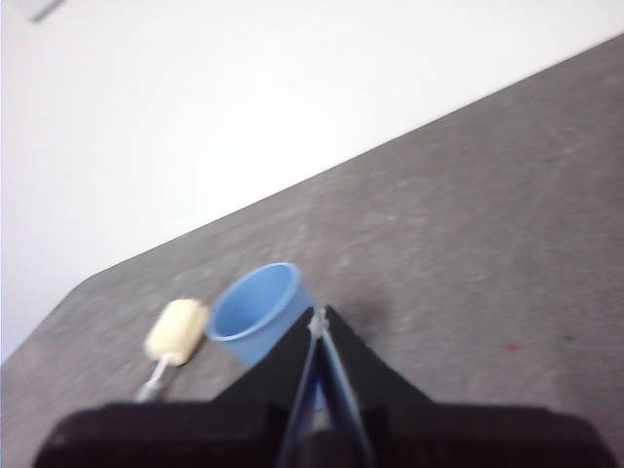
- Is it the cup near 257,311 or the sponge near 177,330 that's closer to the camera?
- The cup
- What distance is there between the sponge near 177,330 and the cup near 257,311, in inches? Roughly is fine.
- About 7in
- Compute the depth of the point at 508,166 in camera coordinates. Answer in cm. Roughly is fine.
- About 51cm
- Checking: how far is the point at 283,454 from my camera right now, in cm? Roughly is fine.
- About 7cm
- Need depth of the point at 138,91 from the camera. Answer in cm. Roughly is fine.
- About 79cm
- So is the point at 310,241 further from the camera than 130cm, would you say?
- No
